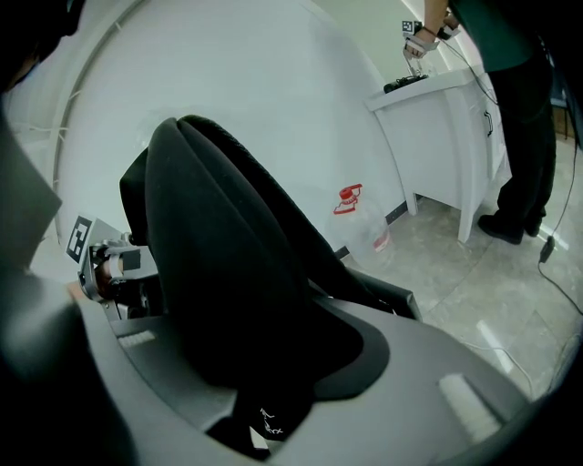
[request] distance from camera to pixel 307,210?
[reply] It's roughly 80.3 cm from the lens.
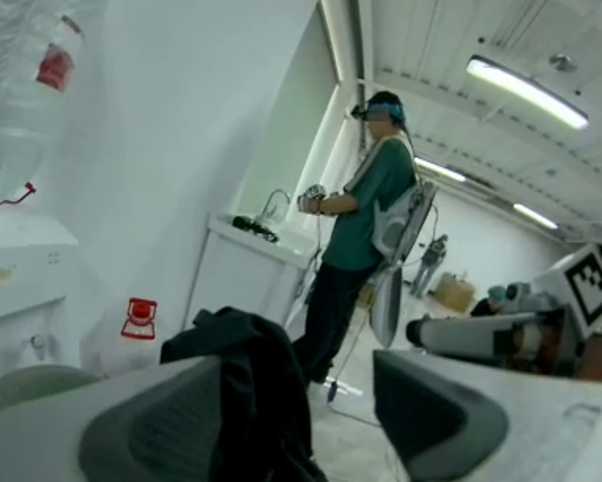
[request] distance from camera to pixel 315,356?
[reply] It's roughly 131.2 cm from the lens.
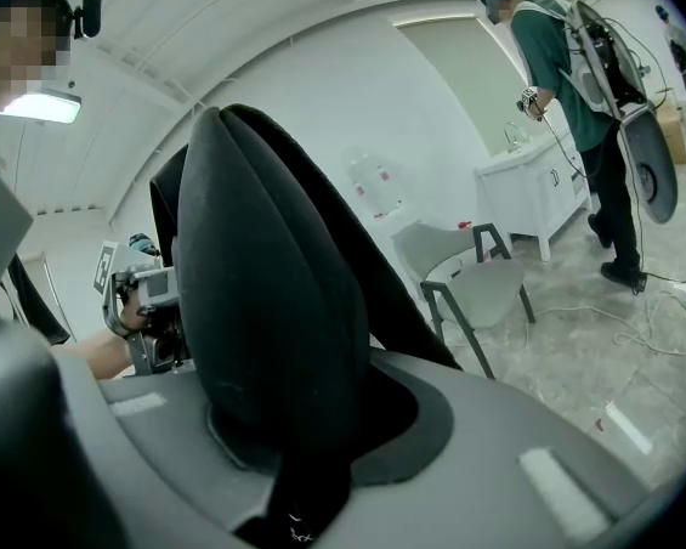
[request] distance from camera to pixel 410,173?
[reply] It's roughly 133.8 cm from the lens.
